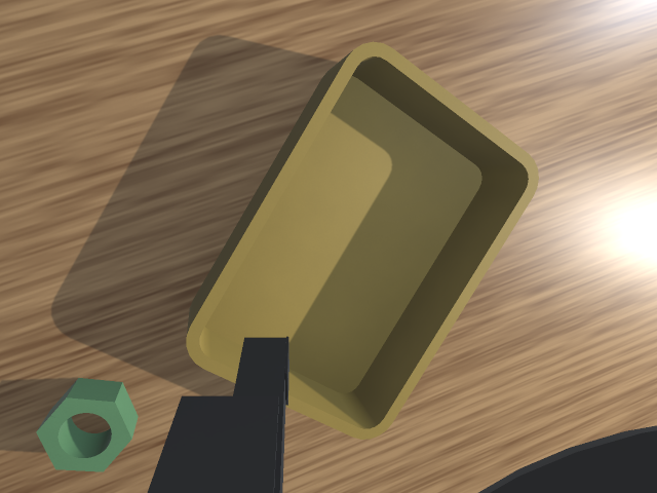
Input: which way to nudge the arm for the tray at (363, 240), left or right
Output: Left.
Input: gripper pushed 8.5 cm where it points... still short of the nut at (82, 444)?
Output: No.
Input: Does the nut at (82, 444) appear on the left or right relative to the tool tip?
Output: Left.
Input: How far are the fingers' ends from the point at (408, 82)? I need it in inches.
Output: 5 in.
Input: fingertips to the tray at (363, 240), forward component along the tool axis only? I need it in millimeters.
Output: 123 mm.
